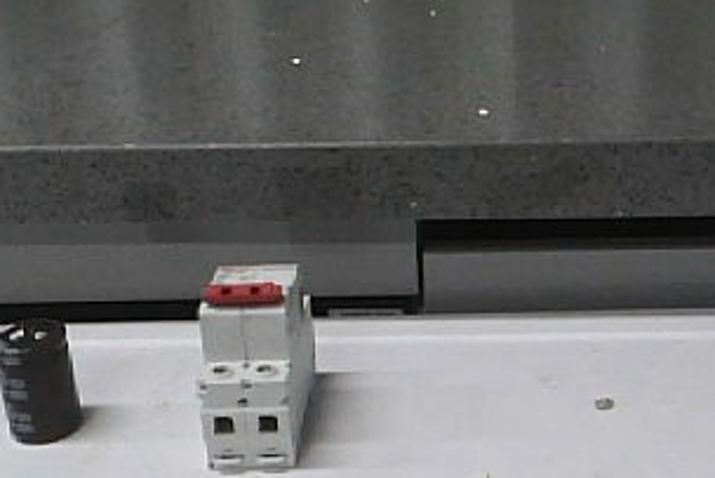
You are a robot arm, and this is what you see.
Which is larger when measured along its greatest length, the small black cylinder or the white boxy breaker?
white boxy breaker

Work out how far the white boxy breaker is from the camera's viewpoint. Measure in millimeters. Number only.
460

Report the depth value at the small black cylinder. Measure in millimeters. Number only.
482

